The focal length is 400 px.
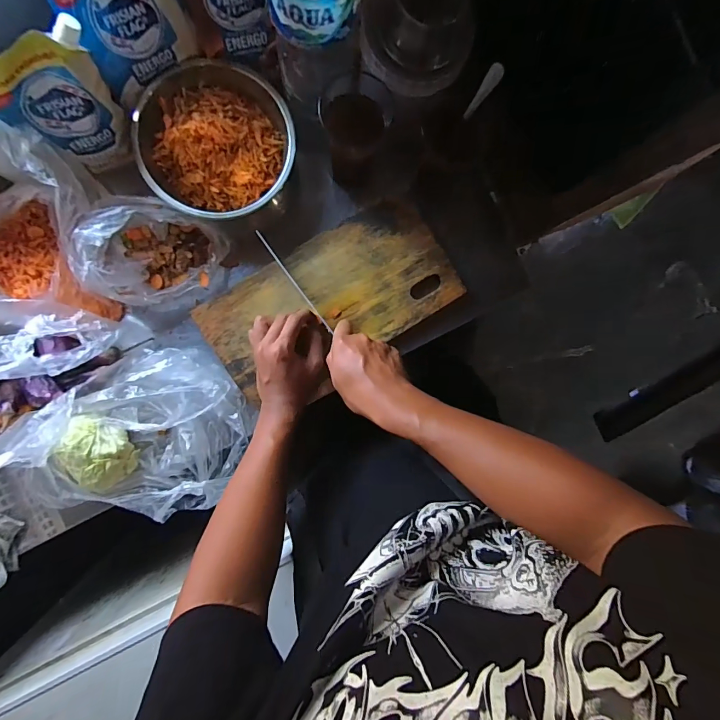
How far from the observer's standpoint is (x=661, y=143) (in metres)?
0.617

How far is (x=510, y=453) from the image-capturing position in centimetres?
35.7

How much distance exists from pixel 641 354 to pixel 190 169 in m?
1.586

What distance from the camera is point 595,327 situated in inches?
56.88

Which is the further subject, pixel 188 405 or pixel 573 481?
pixel 188 405

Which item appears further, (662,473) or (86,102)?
(662,473)

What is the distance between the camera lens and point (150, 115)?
498 millimetres

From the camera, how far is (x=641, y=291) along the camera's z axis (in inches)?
55.58

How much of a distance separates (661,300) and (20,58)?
172.7 centimetres

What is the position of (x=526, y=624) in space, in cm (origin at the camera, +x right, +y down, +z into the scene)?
(10.4, 16.5, 24.8)

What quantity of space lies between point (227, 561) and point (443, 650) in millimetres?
216

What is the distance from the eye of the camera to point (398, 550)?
32.7cm

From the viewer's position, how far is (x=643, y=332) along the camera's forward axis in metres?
1.445

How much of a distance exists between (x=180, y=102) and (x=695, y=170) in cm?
176.7

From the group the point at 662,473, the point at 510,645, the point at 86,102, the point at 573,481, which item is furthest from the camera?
the point at 662,473

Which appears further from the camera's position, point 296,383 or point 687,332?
point 687,332

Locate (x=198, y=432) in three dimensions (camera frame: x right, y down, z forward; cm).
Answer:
(-21.9, 9.8, 54.2)

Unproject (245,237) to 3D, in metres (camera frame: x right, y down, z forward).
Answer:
(-0.178, -0.190, 0.620)

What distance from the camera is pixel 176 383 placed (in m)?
0.535

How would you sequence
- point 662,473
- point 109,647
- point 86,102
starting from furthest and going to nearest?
point 662,473
point 109,647
point 86,102

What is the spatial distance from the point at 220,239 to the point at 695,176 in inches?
69.84

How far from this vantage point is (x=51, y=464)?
469 millimetres

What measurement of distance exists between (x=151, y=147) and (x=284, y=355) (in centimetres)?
31.8
